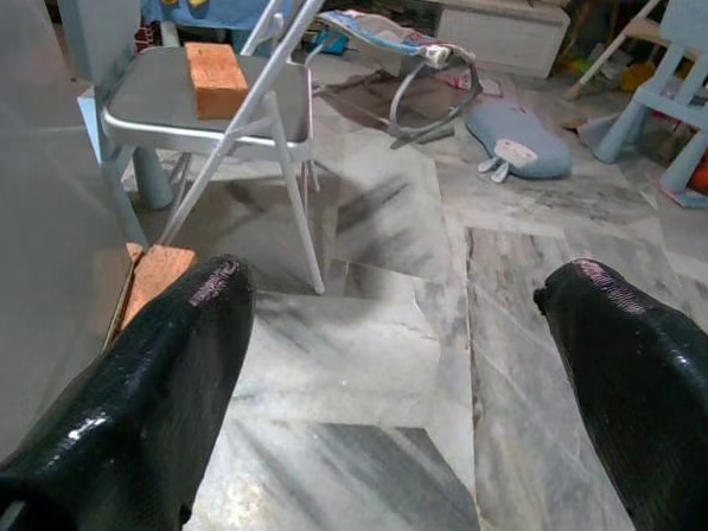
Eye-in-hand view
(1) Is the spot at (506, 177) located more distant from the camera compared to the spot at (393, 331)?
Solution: Yes
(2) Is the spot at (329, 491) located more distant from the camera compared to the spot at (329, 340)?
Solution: No
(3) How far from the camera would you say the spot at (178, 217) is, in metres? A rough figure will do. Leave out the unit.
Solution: 0.93
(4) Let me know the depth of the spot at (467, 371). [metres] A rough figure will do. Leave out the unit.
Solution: 1.03
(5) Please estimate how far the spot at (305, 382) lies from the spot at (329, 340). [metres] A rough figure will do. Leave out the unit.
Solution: 0.11
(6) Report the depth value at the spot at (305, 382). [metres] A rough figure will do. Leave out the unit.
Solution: 0.97
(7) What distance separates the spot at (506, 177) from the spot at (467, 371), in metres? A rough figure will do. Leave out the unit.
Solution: 0.82
